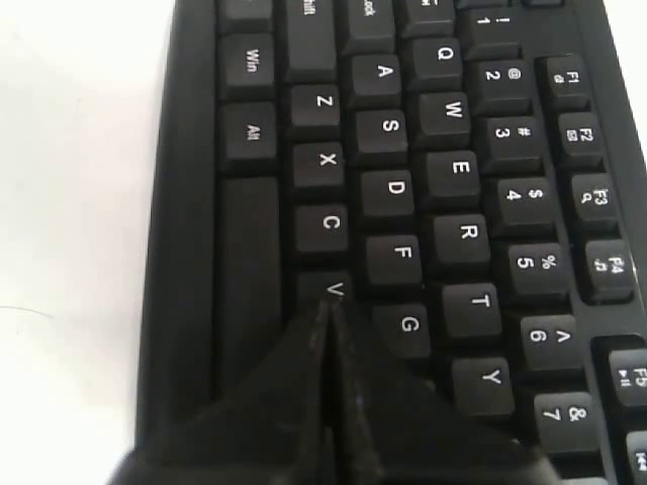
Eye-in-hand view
Query: Is the keyboard at pixel 394,188 less than 0.1 m from the camera?
[1] Yes
[2] No
Result: 2
Query: In this photo, does the point at 169,278 lie less than 0.06 m from the point the shot was taken from?
[1] No
[2] Yes
Result: 1
Query: Farther one, the point at 100,144 or the point at 279,198?
[1] the point at 100,144
[2] the point at 279,198
Result: 1
Query: How much deeper does the point at 197,139 sit in the image than the point at 425,359? Round it.
Result: 0.02 m
Query: Range to the point at 177,111?
[1] 0.02 m
[2] 0.08 m
[3] 0.04 m
[4] 0.15 m
Result: 4
Query: Say the depth of the point at 455,163.
[1] 0.41 m
[2] 0.29 m
[3] 0.20 m
[4] 0.14 m
Result: 4
